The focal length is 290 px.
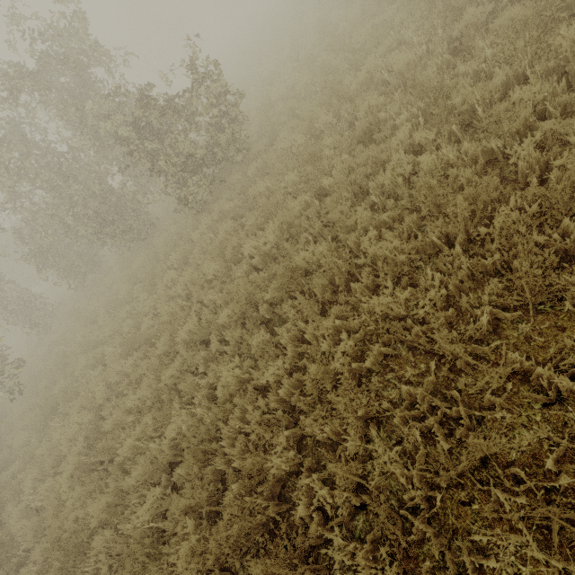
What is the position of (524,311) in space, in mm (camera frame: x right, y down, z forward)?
(2469, 248, 2998)

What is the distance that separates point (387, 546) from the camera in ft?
8.93

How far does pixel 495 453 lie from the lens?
2.60m

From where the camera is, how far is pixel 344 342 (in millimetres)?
3518

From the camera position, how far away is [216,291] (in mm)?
6695

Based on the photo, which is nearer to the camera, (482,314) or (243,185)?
(482,314)

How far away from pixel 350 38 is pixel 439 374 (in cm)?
1080

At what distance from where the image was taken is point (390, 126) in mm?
5898

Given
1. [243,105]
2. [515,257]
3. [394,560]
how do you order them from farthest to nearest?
[243,105] → [515,257] → [394,560]

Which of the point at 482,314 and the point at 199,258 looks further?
the point at 199,258

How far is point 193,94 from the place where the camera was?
8.24 m

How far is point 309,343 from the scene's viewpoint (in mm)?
4570

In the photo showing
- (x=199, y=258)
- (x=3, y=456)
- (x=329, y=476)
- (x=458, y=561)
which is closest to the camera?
(x=458, y=561)

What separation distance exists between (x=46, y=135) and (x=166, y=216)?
5.53 metres

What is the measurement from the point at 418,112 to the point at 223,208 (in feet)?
17.5

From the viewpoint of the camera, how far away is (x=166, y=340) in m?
6.47

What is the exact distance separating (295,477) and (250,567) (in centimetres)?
105

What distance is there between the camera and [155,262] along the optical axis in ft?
34.9

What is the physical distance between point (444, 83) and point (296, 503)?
7014 mm

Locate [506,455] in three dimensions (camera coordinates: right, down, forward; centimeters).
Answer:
(194, 149, 254)

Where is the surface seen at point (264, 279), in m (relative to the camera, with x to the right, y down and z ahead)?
(-0.47, -0.16, 5.91)

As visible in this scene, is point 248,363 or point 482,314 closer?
point 482,314

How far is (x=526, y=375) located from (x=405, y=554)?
2.00 meters
